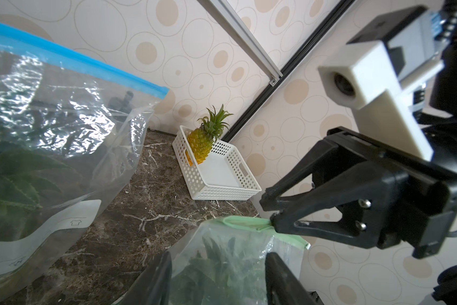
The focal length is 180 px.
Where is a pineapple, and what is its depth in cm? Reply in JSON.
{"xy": [205, 135], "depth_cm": 60.6}
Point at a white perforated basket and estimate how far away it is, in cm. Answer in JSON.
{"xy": [221, 179], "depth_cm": 74.4}
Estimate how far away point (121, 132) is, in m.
0.169
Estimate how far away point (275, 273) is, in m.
0.079
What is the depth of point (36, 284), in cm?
24.6
